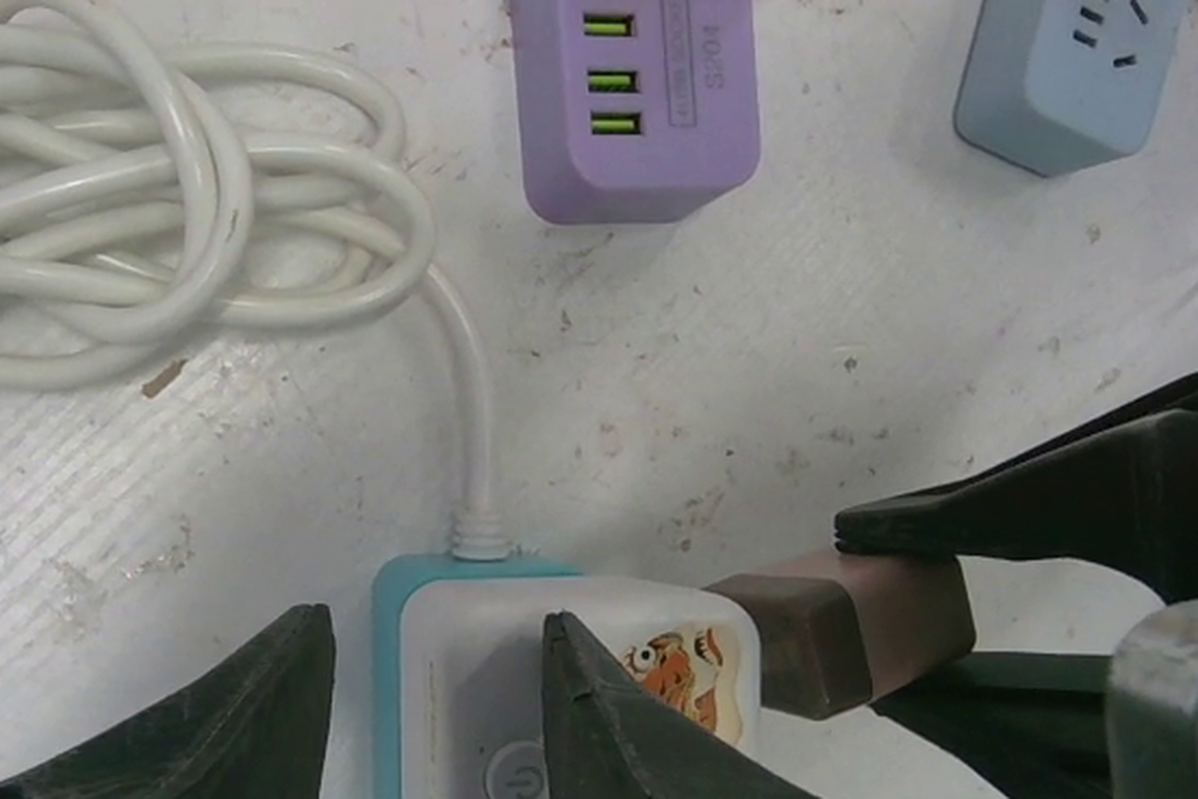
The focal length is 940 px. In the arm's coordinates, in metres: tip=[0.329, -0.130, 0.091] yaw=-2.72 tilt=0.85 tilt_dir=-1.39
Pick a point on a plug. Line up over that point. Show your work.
Plug: pixel (1075, 46)
Going straight down, the gripper lands at: (428, 626)
Offset right in the picture ≈ 0.184 m
Offset up in the picture ≈ 0.136 m
Picture right, in the arm's axes = (cos(yaw), sin(yaw)) = (cos(-2.72), sin(-2.72)) = (-0.912, -0.409)
Picture up, in the arm's axes = (-sin(yaw), cos(yaw)) = (0.409, -0.912)
Move = offset right * picture right + offset up * picture up = 0.184 * (-0.912, -0.409) + 0.136 * (0.409, -0.912) = (-0.112, -0.199) m
New position = tip + move = (0.329, -0.130) + (-0.112, -0.199) = (0.217, -0.329) m
Length of the move = sqrt((-0.112)^2 + (-0.199)^2) = 0.228 m
Lined up before the move (within 0.02 m)? 0.228 >= 0.02, so no
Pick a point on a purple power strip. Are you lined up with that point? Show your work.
Purple power strip: pixel (634, 57)
Going straight down, the gripper lands at: (428, 626)
Offset right in the picture ≈ 0.059 m
Offset up in the picture ≈ 0.118 m
Picture right, in the arm's axes = (cos(yaw), sin(yaw)) = (cos(-2.72), sin(-2.72)) = (-0.912, -0.409)
Picture up, in the arm's axes = (-sin(yaw), cos(yaw)) = (0.409, -0.912)
Move = offset right * picture right + offset up * picture up = 0.059 * (-0.912, -0.409) + 0.118 * (0.409, -0.912) = (-0.006, -0.132) m
New position = tip + move = (0.329, -0.130) + (-0.006, -0.132) = (0.323, -0.262) m
Length of the move = sqrt((-0.006)^2 + (-0.132)^2) = 0.132 m
Lined up (within 0.02 m)? 0.132 >= 0.02, so no
